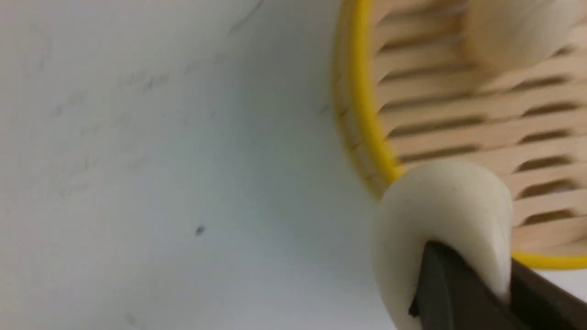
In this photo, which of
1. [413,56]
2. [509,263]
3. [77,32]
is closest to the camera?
[509,263]

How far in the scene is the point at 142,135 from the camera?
0.24 meters

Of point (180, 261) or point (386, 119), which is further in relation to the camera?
point (180, 261)

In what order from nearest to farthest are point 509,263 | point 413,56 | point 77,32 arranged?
point 509,263
point 413,56
point 77,32

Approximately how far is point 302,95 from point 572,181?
0.15 m

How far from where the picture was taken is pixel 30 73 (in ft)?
0.76

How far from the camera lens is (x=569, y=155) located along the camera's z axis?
21.0 cm

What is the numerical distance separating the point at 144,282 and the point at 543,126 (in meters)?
0.23

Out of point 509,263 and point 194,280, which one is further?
point 194,280

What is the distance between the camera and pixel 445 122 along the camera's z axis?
0.21m

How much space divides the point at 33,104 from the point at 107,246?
0.295 ft

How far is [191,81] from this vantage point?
23.6cm

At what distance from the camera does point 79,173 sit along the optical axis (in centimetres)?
23.7

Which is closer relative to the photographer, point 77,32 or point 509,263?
point 509,263

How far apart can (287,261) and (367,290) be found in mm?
50

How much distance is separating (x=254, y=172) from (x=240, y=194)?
0.60 inches

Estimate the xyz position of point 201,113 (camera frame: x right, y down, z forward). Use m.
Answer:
(-0.054, -0.033, 0.237)

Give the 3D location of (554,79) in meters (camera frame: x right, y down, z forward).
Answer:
(0.129, -0.045, 0.207)

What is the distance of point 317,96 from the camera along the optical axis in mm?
238

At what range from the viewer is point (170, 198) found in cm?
23.9

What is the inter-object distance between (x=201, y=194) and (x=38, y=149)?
9.4 centimetres

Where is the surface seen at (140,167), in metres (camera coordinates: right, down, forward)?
(-0.089, -0.002, 0.237)

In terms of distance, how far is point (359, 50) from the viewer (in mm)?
192
